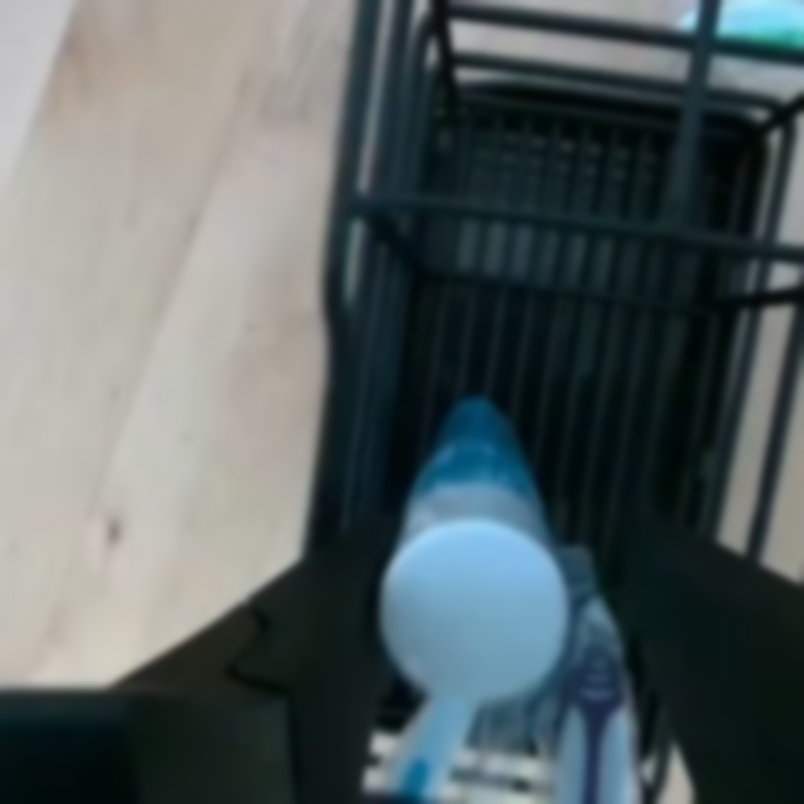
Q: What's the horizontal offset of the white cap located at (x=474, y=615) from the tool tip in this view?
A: About 6 millimetres to the left.
